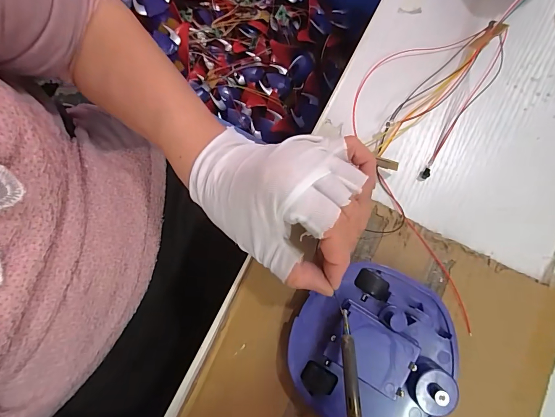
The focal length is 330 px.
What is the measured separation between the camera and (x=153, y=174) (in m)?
0.336

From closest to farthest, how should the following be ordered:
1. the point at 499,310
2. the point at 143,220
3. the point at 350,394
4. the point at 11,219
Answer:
the point at 350,394, the point at 11,219, the point at 499,310, the point at 143,220

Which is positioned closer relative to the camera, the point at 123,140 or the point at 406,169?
the point at 406,169

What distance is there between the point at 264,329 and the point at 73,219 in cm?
17.3

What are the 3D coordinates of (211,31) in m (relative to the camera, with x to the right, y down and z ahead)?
(-0.119, -0.320, 0.596)

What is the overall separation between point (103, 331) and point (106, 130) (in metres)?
0.192

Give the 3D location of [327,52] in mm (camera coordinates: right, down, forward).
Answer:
(91, -283, 589)

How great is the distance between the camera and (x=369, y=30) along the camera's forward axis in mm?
278

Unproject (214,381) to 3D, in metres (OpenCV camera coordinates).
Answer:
(-0.044, 0.121, 0.240)

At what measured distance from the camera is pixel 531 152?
259 mm

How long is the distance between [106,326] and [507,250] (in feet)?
1.133

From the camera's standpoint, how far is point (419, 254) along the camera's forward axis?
0.803 feet

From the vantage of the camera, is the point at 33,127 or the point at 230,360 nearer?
the point at 33,127

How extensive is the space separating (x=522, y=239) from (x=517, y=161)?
2.49 inches

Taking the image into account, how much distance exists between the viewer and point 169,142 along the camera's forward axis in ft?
0.794

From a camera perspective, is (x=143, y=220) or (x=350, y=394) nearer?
(x=350, y=394)

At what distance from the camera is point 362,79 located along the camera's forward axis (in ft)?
0.889

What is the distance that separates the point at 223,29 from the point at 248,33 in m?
0.045

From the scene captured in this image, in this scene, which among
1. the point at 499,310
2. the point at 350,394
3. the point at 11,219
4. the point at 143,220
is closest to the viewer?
the point at 350,394

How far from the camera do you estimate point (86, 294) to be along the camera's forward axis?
0.942ft

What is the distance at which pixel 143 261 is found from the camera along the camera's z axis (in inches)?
12.68

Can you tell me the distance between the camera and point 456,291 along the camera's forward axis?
23.9 cm

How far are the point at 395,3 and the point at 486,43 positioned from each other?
8.5 cm
